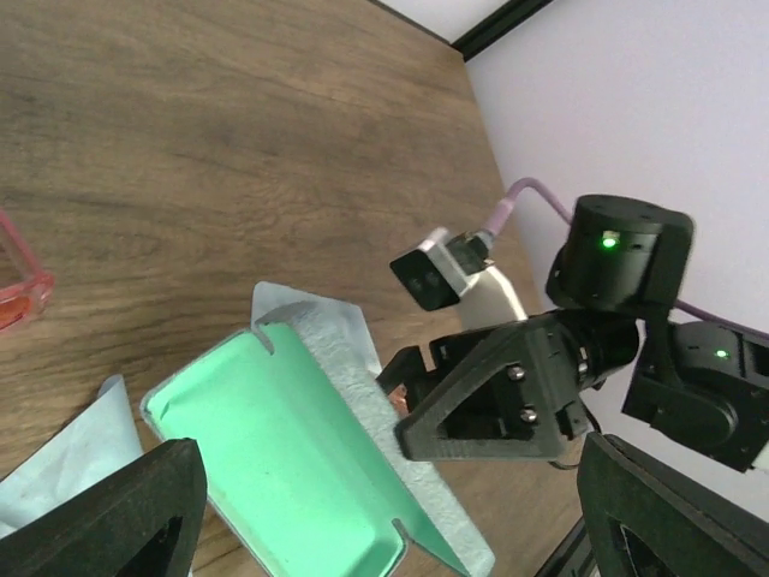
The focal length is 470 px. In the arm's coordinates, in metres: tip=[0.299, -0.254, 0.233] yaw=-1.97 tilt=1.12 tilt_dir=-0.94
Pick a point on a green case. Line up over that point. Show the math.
Green case: pixel (303, 483)
Where the gripper would land: (73, 496)
Offset right in the image ≈ 0.091 m
Offset up in the image ≈ 0.007 m
Image right, in the arm's axes = (cos(yaw), sin(yaw)) = (cos(-1.97), sin(-1.97)) = (-0.389, -0.921)
Image up, in the arm's axes = (-sin(yaw), cos(yaw)) = (0.921, -0.389)
Move = offset right × image right + offset up × image up = 0.091 × (-0.389, -0.921) + 0.007 × (0.921, -0.389) = (-0.029, -0.087) m
Goal = tip + move = (0.299, -0.254) + (-0.029, -0.087) = (0.270, -0.341) m
Length of the move = √((-0.029)² + (-0.087)²) = 0.092 m
Lined up already (within 0.02 m)? 0.092 ≥ 0.02, so no
